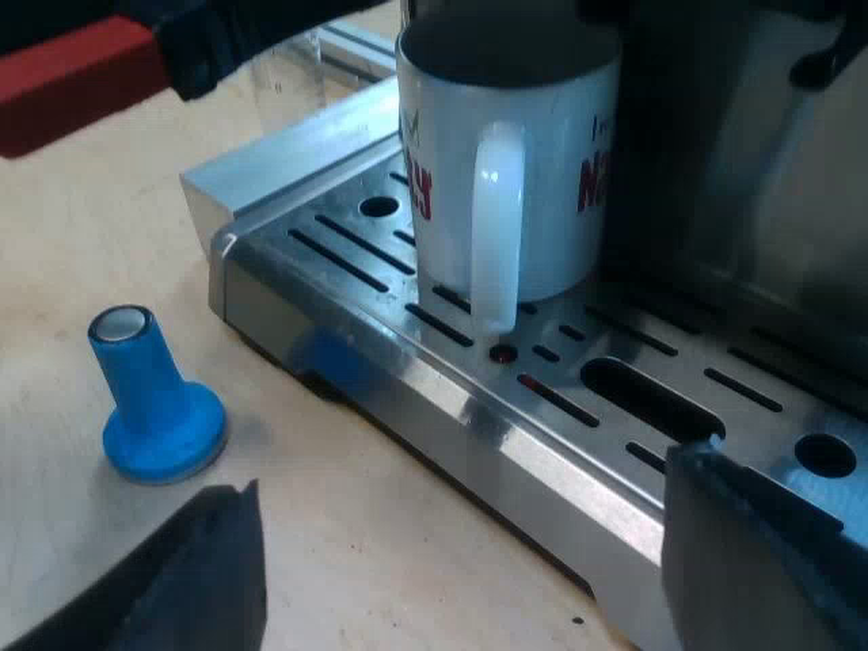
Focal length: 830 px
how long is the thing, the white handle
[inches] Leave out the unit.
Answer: 3
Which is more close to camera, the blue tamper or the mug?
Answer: mug
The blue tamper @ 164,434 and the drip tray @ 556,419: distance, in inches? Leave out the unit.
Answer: 6
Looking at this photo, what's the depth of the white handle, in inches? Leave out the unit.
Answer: 10
